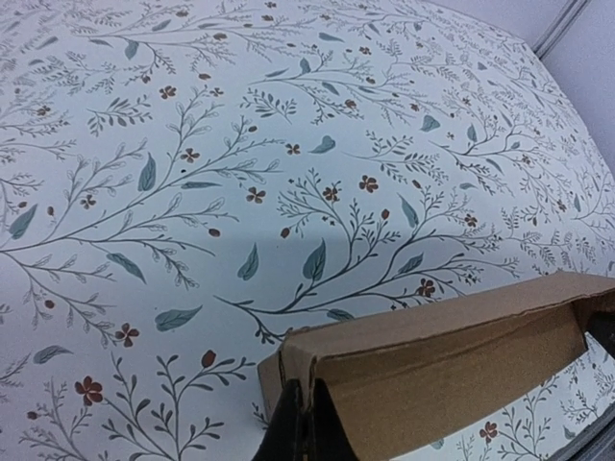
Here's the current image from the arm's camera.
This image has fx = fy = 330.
Camera-to-point at (135, 35) range?
roughly 0.294 m
between the point at (209, 36) and the point at (58, 407) which is further from camera
the point at (209, 36)
What is the distance between the camera and the point at (94, 263)?
roughly 0.191 m
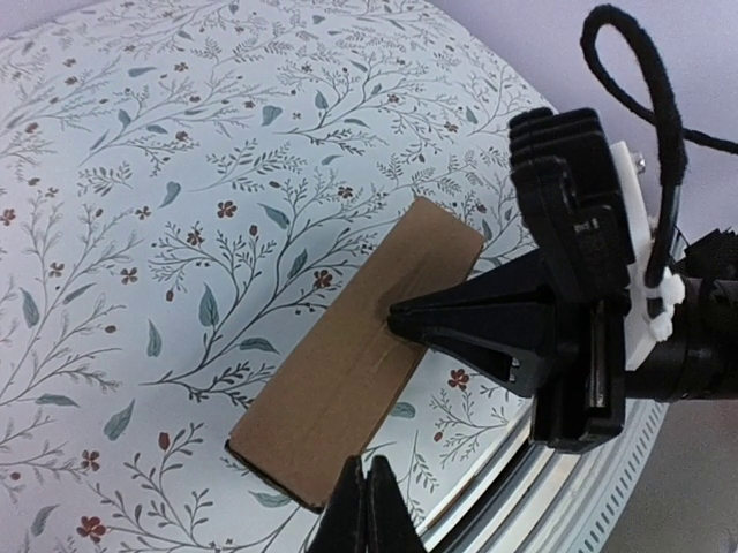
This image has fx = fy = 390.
Camera-to-point at (475, 119) range?
roughly 0.461 m
between the point at (586, 169) and the point at (409, 68) which is further from camera
the point at (409, 68)
What is the distance between the camera and the point at (640, 99)?
roughly 0.480 m
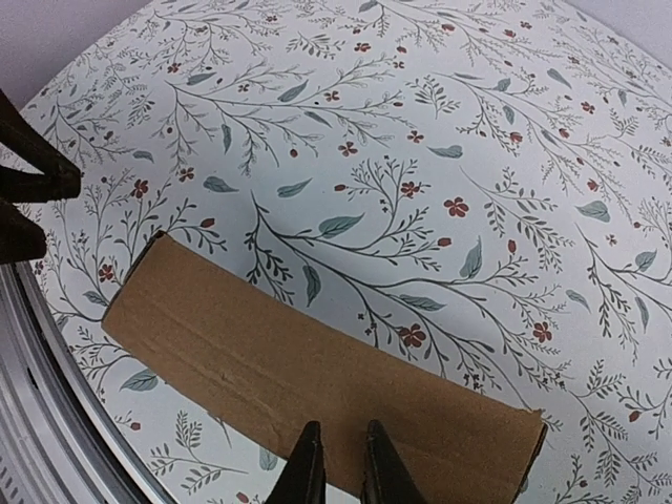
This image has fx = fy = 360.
Camera-to-point at (510, 362) range?
roughly 0.199 m
between the point at (585, 264) and the point at (298, 23) which is further from camera
the point at (298, 23)
What is the distance between the camera and the point at (188, 209)?
roughly 0.259 m
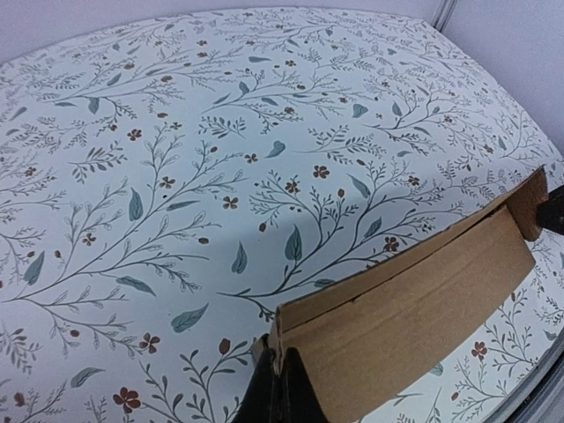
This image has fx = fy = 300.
Camera-to-point at (389, 255) range?
roughly 0.248 m
between the point at (514, 258) and the point at (455, 190) which is further from camera
the point at (455, 190)
What is the distance between the camera and the point at (221, 147)?
roughly 0.290 m
